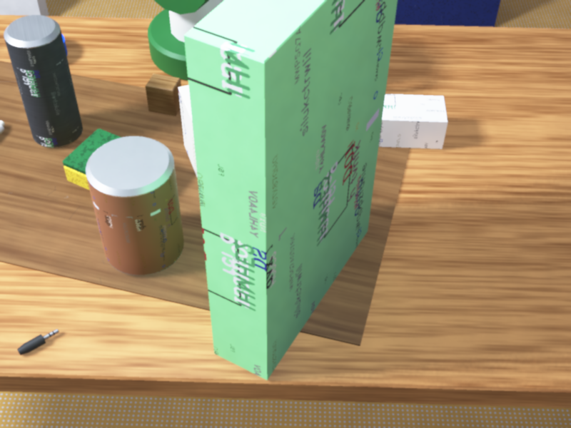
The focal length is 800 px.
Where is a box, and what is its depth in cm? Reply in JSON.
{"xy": [283, 158], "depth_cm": 49.9}
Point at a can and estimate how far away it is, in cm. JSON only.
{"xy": [44, 80], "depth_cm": 77.5}
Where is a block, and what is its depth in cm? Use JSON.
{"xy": [163, 94], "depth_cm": 86.2}
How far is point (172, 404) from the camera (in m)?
1.336
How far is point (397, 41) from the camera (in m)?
0.989
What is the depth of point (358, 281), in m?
0.724
